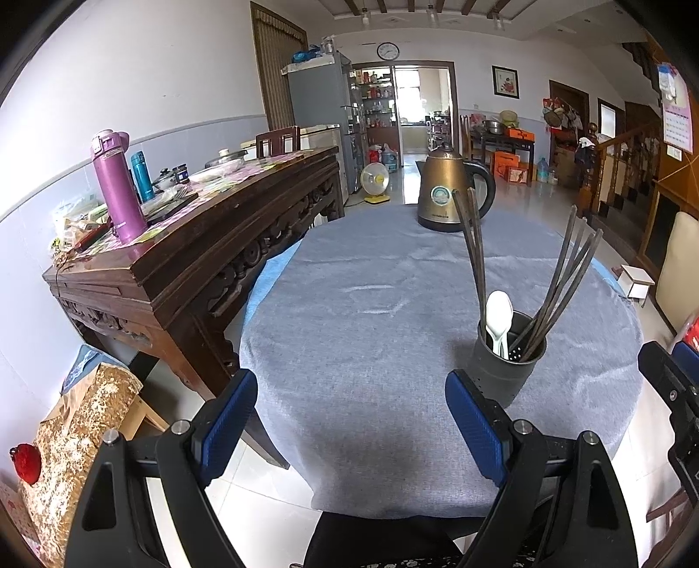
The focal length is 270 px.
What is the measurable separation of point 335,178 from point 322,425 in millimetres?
984

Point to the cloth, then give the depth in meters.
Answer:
(371, 458), 0.254 meters

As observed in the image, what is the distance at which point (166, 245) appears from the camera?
0.317 m

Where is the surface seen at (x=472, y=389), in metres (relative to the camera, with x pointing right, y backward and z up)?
(0.049, -0.094, -0.036)

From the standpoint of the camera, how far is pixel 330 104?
2.389m

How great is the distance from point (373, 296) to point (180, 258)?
333 mm

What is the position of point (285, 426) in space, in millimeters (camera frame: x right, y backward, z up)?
(-81, -308, -161)

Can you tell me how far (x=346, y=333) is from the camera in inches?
16.19

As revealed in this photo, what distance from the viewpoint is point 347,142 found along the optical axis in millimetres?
2650

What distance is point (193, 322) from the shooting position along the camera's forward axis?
0.391m

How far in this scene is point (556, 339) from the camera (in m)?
0.334

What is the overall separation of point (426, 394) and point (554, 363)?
209 millimetres

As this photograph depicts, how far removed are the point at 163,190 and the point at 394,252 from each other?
1049mm

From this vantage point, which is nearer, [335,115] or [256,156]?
[256,156]

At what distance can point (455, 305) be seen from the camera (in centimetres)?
43.1

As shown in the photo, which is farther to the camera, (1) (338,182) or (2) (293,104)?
(2) (293,104)

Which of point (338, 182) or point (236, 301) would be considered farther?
point (338, 182)

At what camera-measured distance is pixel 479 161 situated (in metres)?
3.597
